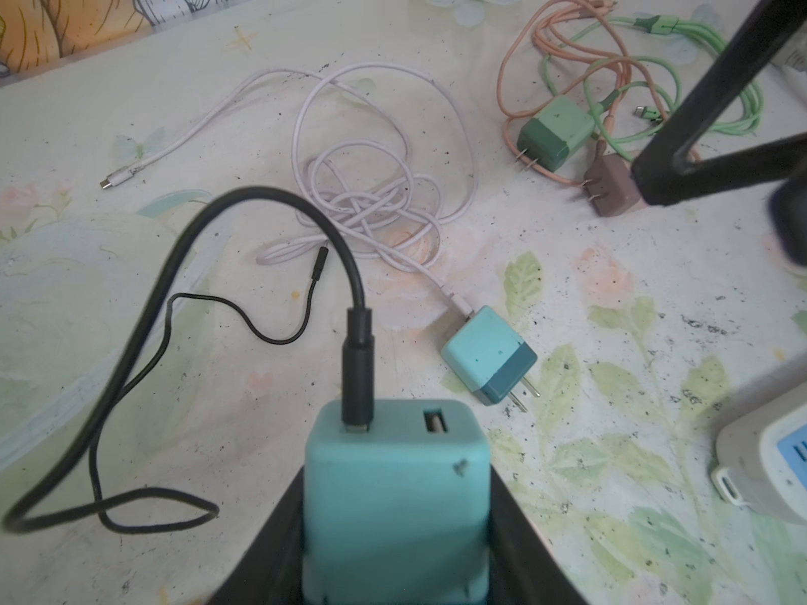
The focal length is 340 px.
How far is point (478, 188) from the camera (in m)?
0.284
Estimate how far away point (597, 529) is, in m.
0.198
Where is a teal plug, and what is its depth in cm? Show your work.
Position in the image: (487, 354)
Endpoints: (471, 391), (523, 339)
Span in the image = √((523 - 471)² + (391 - 339)²) = 74 px
Physical span ≈ 4.4 cm
Distance = focal length · physical span / span in the image = 340 · 4.4 / 74 = 20.2 cm
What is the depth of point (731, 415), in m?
0.225
